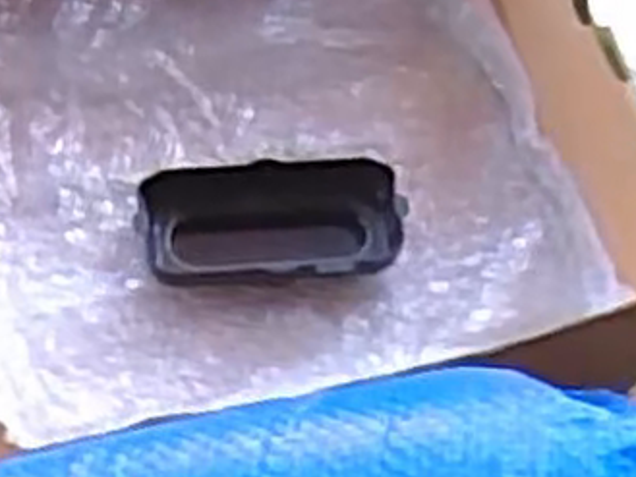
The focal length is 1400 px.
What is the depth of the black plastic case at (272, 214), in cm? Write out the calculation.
Opposite edges: (140, 225), (407, 210)
Actual size ≈ 11.3 cm
Size in the image = √((407 − 140)² + (225 − 210)²) = 267 px
Depth = focal length × actual size / size in the image = 1400 × 11.3 / 267 = 59.3 cm
